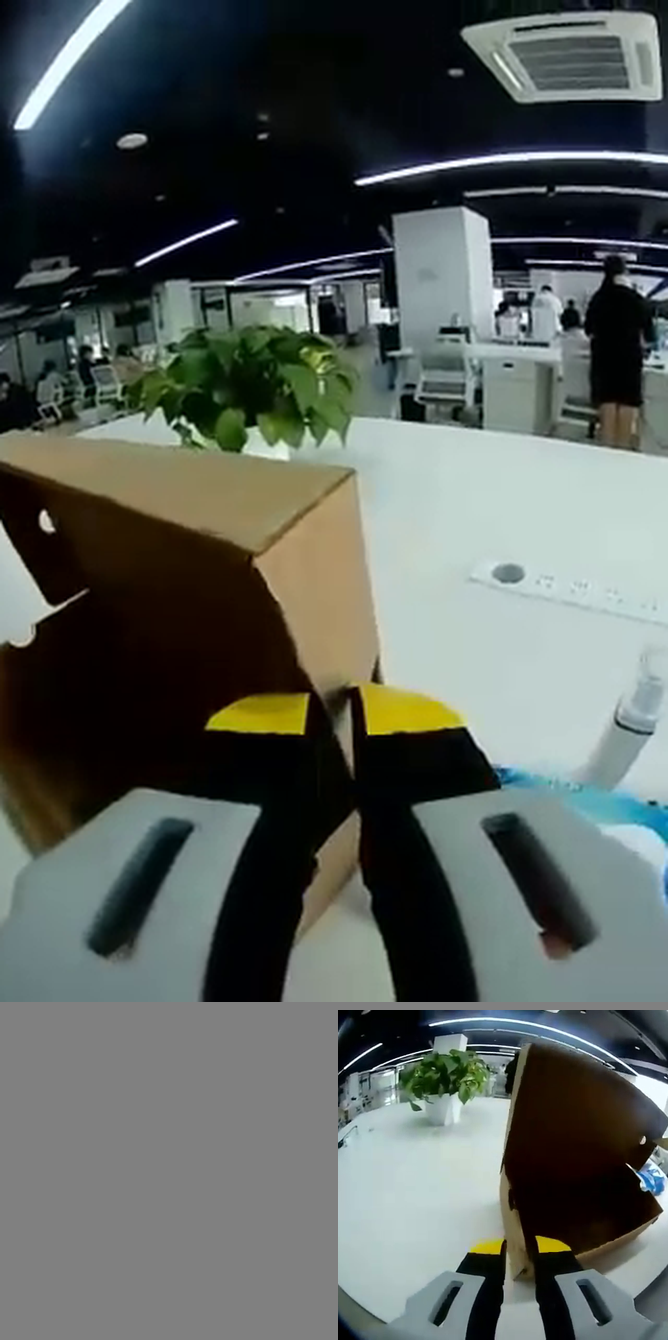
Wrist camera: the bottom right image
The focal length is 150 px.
Operator: How far away does the surface at (436, 1175) sit from the point where this was shot in cm? Answer in a sentence.
Robot: The range from the camera to the surface at (436, 1175) is 30.3 cm.
Operator: i need the depth for the shoe box at (570, 1183)
I need it in cm. Answer in a sentence.
Robot: Measured from the camera, the shoe box at (570, 1183) is 26.2 cm away.
Operator: Range to the surface at (455, 1100) in cm? Answer in a sentence.
Robot: The picture puts the surface at (455, 1100) at a depth of 47.0 cm.
